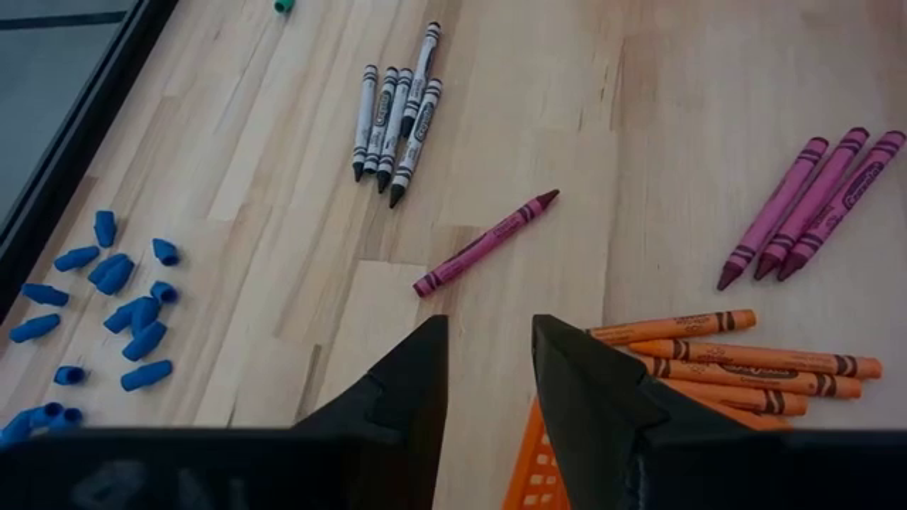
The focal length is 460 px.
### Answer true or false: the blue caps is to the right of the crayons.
false

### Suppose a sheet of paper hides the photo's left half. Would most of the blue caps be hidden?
yes

